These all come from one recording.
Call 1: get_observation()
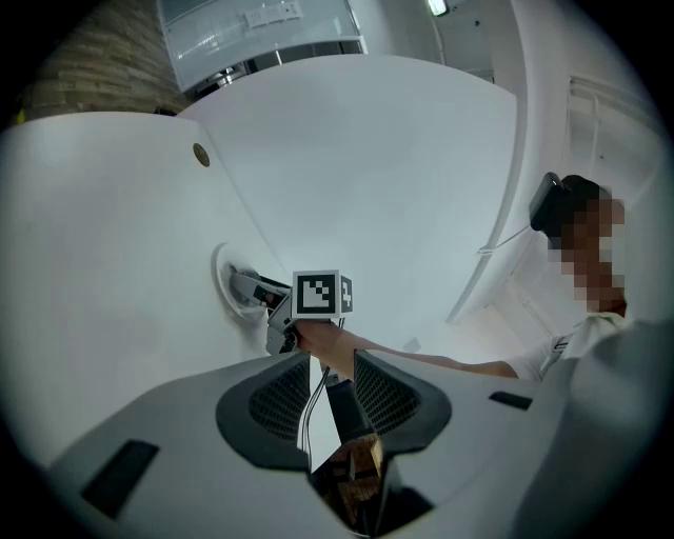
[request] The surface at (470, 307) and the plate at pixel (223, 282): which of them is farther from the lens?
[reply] the surface at (470, 307)
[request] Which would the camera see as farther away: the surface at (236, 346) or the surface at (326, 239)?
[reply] It would be the surface at (326, 239).
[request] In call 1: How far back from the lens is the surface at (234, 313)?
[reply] 0.319 metres, roughly.
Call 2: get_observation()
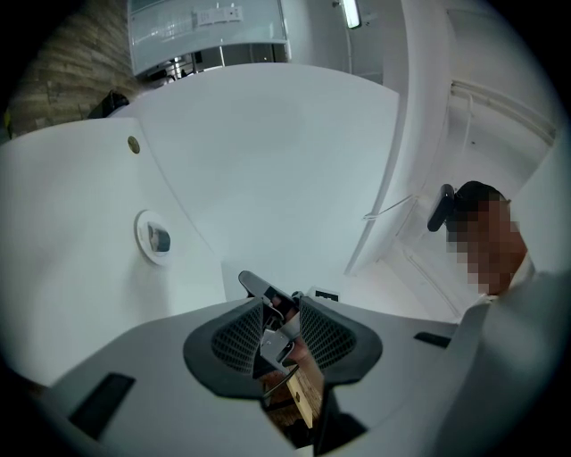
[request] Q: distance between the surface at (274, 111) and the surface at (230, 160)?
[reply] Somewhere around 0.266 metres.
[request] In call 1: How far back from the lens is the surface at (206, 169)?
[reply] 0.321 metres.
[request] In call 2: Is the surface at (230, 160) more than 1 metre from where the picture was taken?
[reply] no
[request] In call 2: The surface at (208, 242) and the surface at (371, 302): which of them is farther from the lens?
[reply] The surface at (371, 302), by depth.
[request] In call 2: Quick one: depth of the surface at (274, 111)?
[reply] Around 0.434 metres.
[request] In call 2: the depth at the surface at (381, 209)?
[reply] I'd estimate 1.266 metres.
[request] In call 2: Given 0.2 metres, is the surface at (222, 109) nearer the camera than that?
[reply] no
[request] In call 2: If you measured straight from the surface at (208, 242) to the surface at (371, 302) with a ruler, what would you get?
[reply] Approximately 2.790 metres.
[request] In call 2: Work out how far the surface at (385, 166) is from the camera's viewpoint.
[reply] Roughly 0.923 metres.
